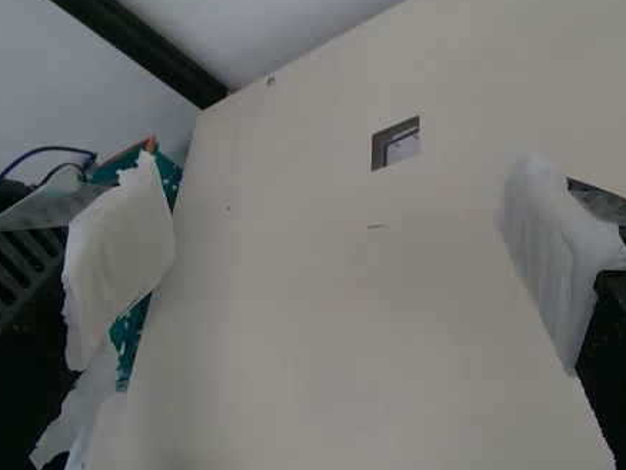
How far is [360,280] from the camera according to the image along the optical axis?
0.56 meters

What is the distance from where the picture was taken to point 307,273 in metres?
0.61

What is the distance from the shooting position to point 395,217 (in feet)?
1.83

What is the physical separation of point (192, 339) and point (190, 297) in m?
0.06

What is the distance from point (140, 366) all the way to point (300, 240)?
0.28m

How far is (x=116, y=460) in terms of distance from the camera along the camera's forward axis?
0.70 meters

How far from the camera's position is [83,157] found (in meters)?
1.14

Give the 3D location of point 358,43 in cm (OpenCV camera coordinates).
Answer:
(5.9, -25.1, 71.9)

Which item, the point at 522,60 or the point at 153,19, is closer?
the point at 522,60

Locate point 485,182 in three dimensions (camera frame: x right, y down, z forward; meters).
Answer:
(0.158, -0.048, 0.502)

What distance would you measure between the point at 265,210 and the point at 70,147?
59.9 cm

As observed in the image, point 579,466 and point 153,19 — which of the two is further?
point 153,19

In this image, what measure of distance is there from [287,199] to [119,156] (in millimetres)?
419

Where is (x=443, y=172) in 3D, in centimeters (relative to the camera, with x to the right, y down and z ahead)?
(12.8, -6.2, 53.9)

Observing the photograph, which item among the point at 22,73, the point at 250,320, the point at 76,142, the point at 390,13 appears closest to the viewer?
the point at 250,320

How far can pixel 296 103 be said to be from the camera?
756mm

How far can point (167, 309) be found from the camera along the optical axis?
2.479 ft

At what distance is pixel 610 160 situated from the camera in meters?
0.43

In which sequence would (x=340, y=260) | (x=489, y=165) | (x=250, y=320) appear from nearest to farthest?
(x=489, y=165) → (x=340, y=260) → (x=250, y=320)

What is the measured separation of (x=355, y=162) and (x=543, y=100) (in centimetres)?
21.9

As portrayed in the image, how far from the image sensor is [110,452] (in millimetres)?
711

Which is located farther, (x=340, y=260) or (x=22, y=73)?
(x=22, y=73)

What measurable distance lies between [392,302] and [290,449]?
163 mm
